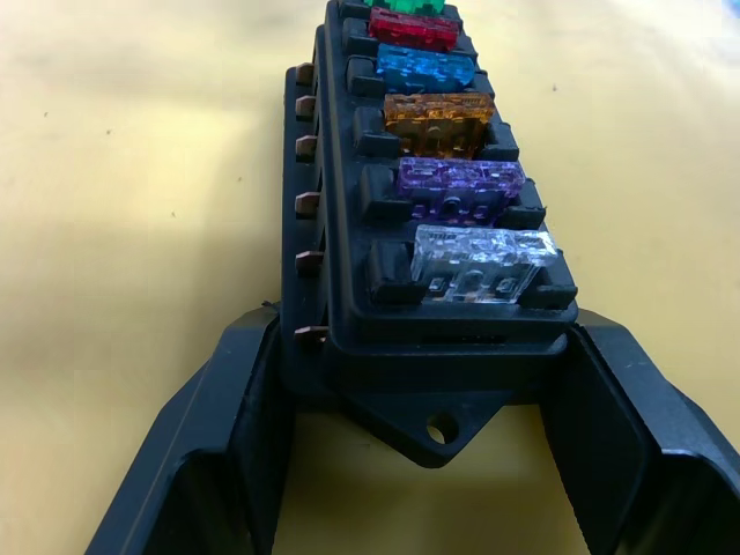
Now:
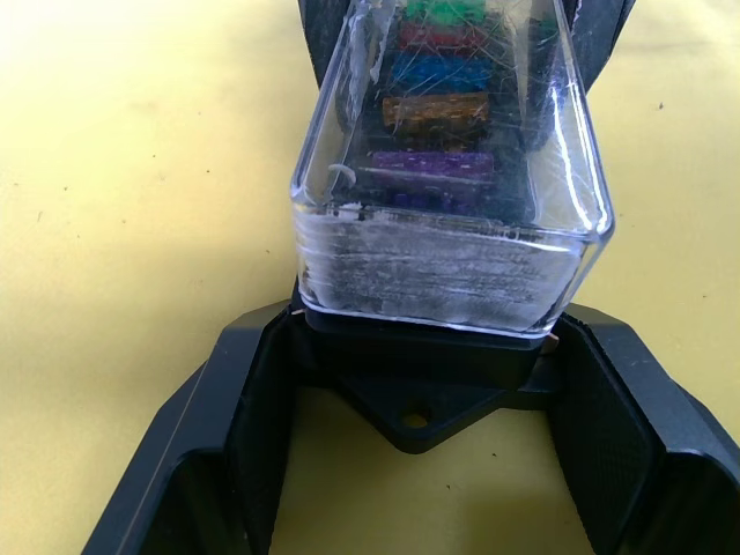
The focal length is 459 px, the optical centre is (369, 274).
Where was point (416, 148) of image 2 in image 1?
moved
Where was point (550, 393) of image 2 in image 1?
on the gripper
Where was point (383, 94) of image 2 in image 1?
moved
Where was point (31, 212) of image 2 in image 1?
out of view
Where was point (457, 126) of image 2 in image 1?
moved
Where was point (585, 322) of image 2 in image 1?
on the gripper
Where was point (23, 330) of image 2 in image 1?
out of view
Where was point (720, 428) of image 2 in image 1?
on the gripper
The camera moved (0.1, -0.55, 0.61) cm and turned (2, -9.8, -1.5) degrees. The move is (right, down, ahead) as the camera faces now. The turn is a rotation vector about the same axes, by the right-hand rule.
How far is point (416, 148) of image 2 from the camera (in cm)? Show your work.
In image 1: it moved, so can't triangulate
Estimated depth ~ 7.3 cm
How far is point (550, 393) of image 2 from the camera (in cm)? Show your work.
In image 1: it moves with the camera, so can't triangulate
Estimated depth ~ 7.7 cm
